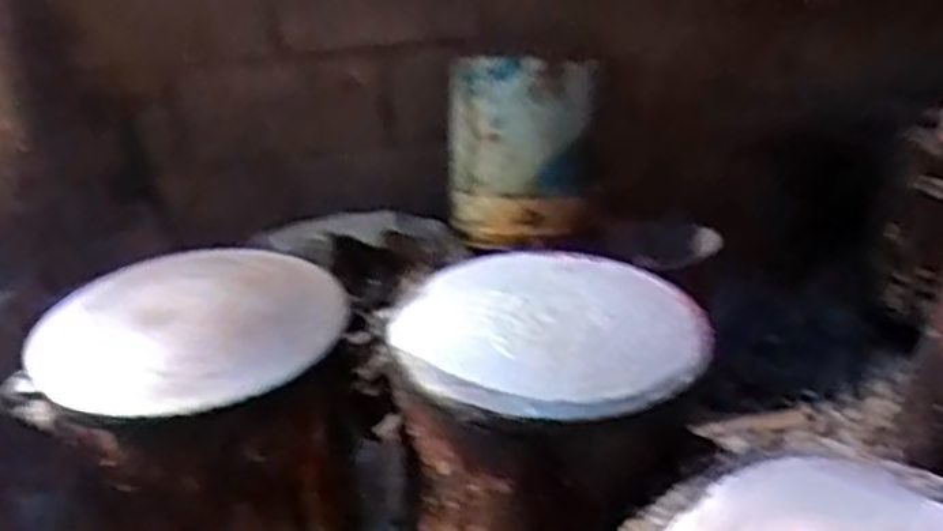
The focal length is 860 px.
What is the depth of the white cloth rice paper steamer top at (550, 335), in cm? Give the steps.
Edges: (385, 335), (712, 335)
Actual size ~ 38.8 cm
Size in pixels = 712 - 385 = 327 px
Distance from the camera = focal length * actual size / size in pixels = 860 * 38.8 / 327 = 102.0 cm
